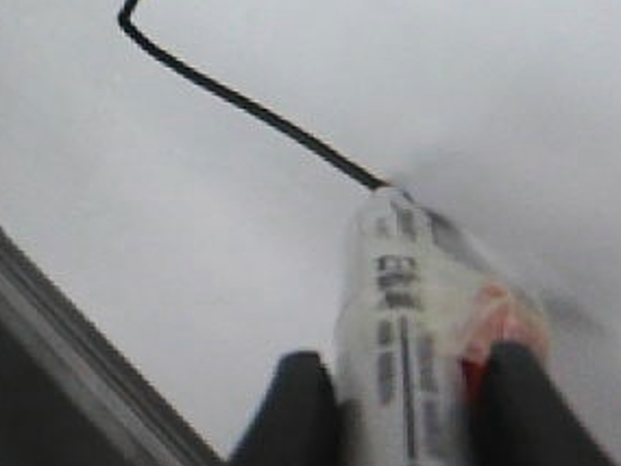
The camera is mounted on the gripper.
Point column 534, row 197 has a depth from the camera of 179mm.
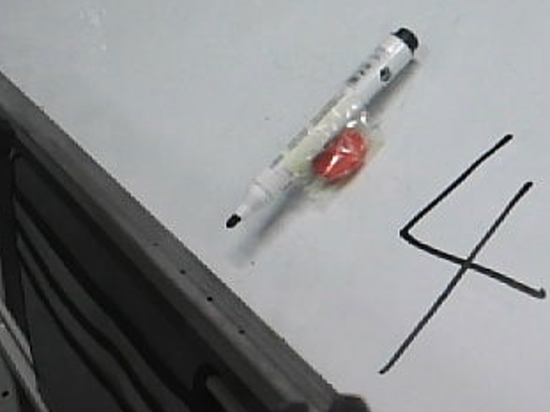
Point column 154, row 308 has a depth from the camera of 578mm.
